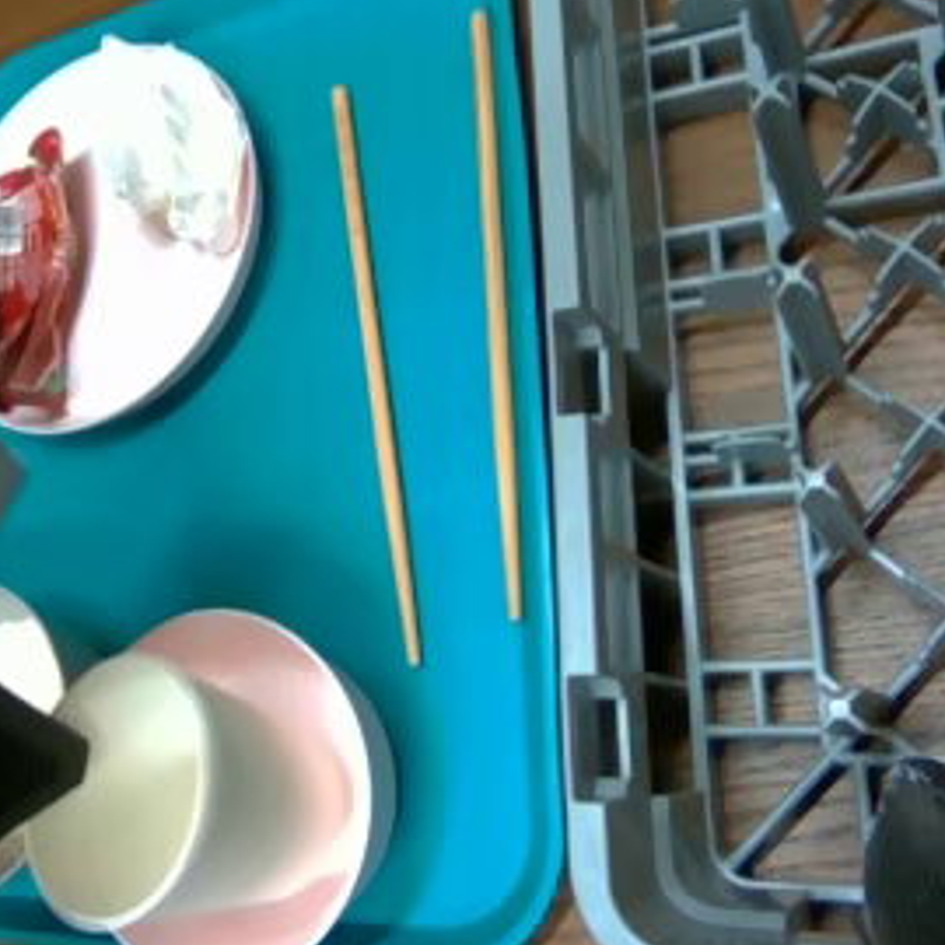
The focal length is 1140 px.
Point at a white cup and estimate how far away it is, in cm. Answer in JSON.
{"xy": [166, 841], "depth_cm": 32.9}
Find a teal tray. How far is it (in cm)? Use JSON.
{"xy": [211, 498], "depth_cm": 46.6}
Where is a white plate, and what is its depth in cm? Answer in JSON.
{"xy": [159, 299], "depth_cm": 50.1}
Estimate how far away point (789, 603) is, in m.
0.347
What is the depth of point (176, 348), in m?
0.485
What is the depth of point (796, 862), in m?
0.323
